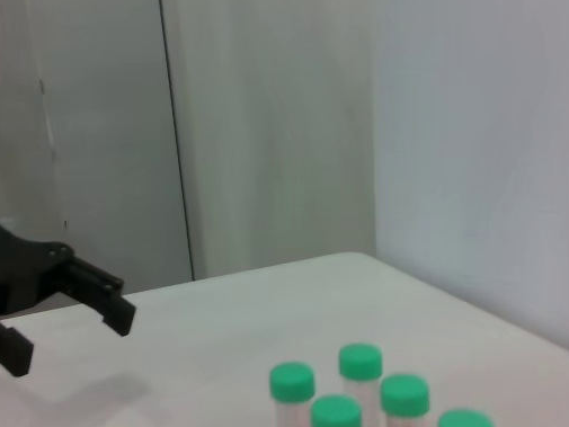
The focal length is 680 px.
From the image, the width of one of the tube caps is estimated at 1.9 centimeters.
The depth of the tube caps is 31.7 centimeters.
